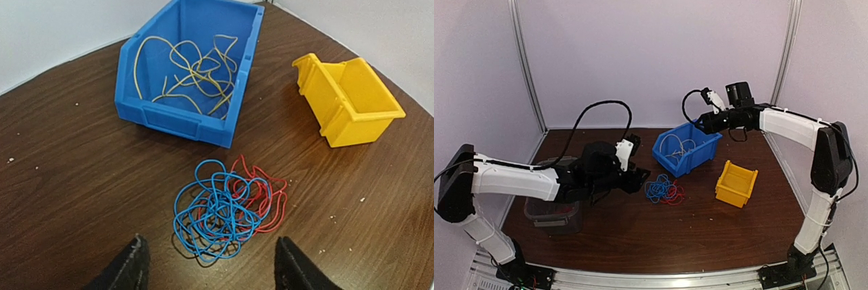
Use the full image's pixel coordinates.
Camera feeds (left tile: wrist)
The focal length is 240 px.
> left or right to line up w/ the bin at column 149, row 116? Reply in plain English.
To reach the bin at column 149, row 116, the hand has to go left.
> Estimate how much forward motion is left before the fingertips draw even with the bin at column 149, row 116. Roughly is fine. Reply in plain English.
The axial distance from the jaws to the bin at column 149, row 116 is 21 cm.
